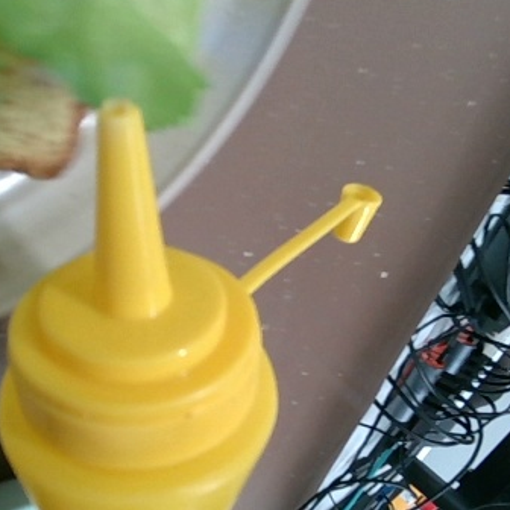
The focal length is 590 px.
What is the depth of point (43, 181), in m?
0.151
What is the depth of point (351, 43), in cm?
22.0
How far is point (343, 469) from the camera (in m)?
0.784
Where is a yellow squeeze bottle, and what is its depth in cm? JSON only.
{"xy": [137, 409], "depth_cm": 7.6}
